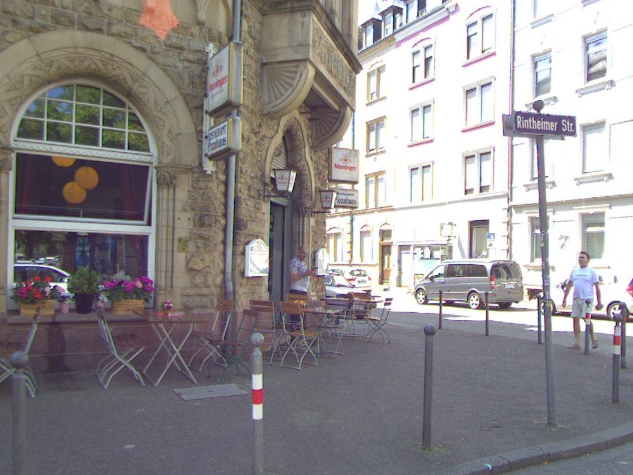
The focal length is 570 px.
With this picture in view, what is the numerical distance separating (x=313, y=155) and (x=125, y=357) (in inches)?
261

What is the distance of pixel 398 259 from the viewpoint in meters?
34.7

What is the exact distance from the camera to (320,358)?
27.4 ft

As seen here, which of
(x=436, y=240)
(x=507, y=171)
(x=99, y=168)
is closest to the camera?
(x=99, y=168)

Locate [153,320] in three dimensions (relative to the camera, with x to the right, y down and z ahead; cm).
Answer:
(-181, 88, 626)

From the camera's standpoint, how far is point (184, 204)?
784cm

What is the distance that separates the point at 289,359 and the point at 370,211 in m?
29.2

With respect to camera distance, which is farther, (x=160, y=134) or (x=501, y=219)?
(x=501, y=219)

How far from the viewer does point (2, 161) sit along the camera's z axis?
6731mm

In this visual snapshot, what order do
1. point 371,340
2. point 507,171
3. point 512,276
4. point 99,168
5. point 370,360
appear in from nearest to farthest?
point 370,360 < point 371,340 < point 99,168 < point 512,276 < point 507,171

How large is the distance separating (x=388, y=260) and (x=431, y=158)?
263 inches

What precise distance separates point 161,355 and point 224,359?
88cm

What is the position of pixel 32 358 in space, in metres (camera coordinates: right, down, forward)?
(-3.46, 1.41, 6.80)

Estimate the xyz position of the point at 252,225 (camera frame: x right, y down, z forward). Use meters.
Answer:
(-1.01, -0.17, 8.94)

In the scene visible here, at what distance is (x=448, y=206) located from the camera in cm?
3070

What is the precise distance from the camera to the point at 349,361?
819cm

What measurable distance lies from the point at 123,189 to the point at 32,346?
2.40m

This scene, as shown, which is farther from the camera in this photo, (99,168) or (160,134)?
(99,168)

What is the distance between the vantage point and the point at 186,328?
7.35 m

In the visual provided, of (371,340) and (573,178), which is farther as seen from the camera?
(573,178)

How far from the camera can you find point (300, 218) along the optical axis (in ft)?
37.4

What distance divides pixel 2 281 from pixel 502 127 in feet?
19.7

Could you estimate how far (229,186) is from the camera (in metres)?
8.26
